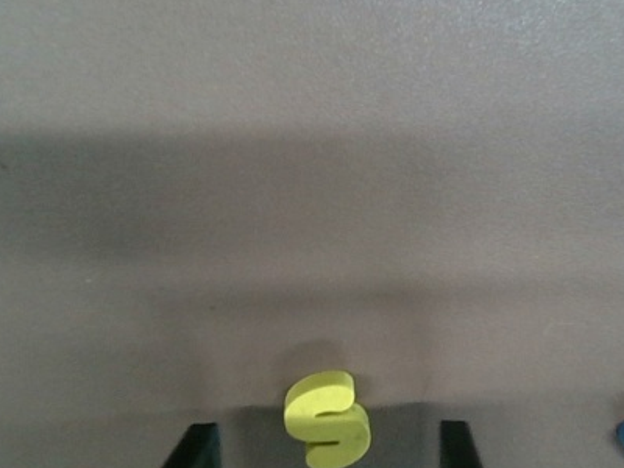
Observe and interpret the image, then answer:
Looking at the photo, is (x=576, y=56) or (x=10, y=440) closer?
(x=576, y=56)

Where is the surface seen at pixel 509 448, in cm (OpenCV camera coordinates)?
(5.5, 6.0, 16.6)

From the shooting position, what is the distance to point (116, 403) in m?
0.163

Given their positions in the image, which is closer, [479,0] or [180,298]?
[479,0]

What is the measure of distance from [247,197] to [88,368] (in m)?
0.061

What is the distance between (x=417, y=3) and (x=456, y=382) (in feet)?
0.319

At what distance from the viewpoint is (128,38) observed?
0.456 ft

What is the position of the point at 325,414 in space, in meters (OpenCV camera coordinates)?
(0.004, 0.047, 0.158)

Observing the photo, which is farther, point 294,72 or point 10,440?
point 10,440

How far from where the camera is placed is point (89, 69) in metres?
0.141

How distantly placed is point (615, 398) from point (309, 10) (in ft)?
0.429

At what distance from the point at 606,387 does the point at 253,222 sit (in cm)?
10.6

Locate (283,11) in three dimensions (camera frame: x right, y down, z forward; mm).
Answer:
(-6, -50, 137)

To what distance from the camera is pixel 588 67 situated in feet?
0.453

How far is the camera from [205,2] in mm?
137

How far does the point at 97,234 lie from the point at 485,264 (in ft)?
0.316

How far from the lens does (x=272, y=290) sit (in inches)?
6.08

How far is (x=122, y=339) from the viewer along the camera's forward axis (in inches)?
6.24

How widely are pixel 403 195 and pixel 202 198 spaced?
0.049 meters

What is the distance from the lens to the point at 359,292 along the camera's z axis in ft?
0.506

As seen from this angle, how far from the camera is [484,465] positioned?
167 mm
